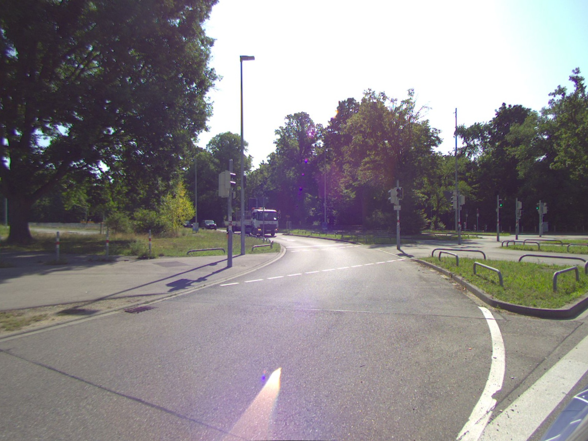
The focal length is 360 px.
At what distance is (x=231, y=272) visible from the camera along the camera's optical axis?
11.1 metres

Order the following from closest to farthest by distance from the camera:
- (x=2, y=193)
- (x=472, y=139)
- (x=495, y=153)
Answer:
(x=2, y=193), (x=495, y=153), (x=472, y=139)

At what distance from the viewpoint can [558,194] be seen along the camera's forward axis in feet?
163

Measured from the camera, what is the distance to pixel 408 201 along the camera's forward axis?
120ft

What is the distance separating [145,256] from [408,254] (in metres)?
10.8

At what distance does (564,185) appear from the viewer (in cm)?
5148

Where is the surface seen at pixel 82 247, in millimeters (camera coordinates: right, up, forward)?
(-10439, -1299, 18028)

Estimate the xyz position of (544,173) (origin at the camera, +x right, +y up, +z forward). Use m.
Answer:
(41.28, 7.47, 60.23)

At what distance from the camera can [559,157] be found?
138 ft

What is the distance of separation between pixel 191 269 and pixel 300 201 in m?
60.3

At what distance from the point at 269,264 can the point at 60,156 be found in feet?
44.5

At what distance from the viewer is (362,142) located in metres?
35.9

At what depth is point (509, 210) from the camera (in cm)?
5530

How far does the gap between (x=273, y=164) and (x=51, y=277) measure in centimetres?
6899

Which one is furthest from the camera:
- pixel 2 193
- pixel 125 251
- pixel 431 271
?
pixel 2 193

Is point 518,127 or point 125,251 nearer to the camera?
point 125,251

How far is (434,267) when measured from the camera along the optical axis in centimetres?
1147

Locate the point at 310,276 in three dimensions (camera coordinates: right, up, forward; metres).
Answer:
(0.45, -1.47, 10.04)

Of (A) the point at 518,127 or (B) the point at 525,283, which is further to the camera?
(A) the point at 518,127

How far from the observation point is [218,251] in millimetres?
16435

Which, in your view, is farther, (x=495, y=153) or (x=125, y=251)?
(x=495, y=153)

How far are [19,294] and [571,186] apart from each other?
189 feet

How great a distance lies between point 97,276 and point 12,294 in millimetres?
2342
